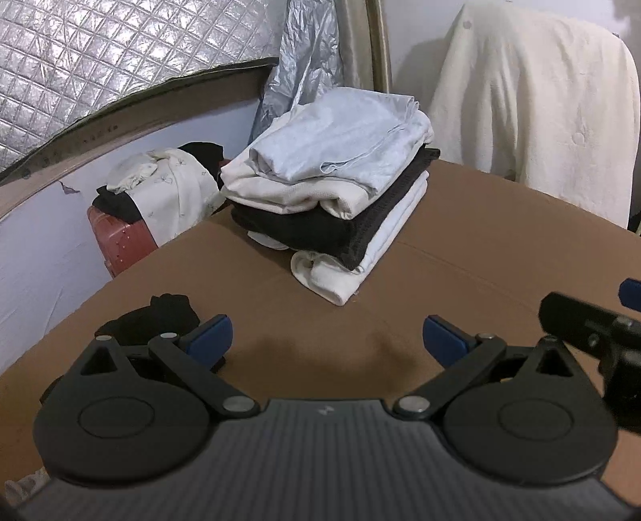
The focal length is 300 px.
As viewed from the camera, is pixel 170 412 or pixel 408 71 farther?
pixel 408 71

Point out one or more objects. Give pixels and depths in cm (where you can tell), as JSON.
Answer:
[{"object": "red suitcase", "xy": [120, 245], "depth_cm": 56.2}, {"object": "cream cloth", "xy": [537, 104], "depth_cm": 65.7}, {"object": "brown table", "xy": [461, 273], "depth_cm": 46.5}, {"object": "small black garment", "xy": [160, 317]}]

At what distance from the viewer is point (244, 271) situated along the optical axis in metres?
0.51

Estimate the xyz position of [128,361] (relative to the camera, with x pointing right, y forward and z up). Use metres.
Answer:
(-0.056, 0.071, -0.030)

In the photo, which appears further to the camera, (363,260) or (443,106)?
(443,106)

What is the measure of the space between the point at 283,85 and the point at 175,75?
1.627 ft

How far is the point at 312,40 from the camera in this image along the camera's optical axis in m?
0.94

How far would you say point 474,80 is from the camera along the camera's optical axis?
0.79 metres

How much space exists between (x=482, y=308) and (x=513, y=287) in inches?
3.30

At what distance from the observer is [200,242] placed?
581 millimetres

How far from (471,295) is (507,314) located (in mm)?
68

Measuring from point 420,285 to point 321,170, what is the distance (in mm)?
234

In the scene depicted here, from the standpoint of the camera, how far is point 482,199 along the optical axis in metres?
0.64

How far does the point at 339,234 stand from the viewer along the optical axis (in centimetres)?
40.4

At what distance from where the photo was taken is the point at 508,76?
68.5 cm

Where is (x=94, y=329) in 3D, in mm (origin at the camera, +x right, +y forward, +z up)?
(-386, 396, -124)

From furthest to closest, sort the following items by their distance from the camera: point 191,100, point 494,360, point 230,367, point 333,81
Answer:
point 333,81 > point 191,100 > point 230,367 > point 494,360

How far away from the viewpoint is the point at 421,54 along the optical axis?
1.10 meters
